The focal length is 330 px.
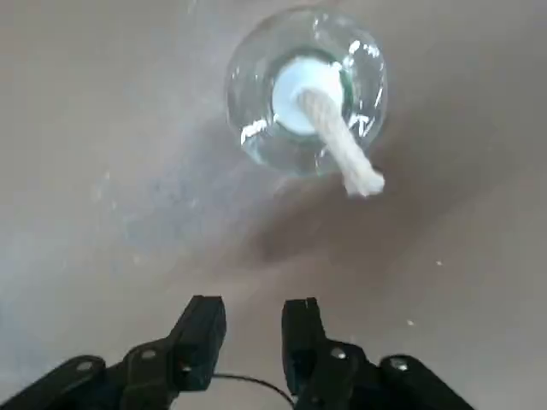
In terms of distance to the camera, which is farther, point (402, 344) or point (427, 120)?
point (402, 344)

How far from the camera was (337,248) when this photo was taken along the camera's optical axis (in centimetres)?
22.4

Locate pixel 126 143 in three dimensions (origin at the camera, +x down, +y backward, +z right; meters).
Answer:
(-0.042, -0.211, -0.096)

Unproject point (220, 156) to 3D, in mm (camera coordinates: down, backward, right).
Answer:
(-33, -210, -36)

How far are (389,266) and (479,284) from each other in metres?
0.06

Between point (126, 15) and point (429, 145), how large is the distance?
0.637ft

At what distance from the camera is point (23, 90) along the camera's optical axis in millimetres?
205

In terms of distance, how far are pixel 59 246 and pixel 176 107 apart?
0.445 ft

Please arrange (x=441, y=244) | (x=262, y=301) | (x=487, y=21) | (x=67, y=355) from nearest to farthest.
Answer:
(x=487, y=21) < (x=441, y=244) < (x=262, y=301) < (x=67, y=355)

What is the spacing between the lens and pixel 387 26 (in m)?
0.18

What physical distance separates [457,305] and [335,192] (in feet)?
0.40

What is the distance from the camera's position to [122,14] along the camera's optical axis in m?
0.19

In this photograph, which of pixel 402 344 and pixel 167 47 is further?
pixel 402 344

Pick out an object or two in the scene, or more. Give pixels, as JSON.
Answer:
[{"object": "lamp", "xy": [307, 93]}]

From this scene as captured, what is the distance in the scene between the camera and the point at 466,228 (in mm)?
215

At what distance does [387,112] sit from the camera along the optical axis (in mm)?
196

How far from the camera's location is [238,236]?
0.23 metres

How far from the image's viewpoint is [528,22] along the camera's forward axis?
6.99 inches
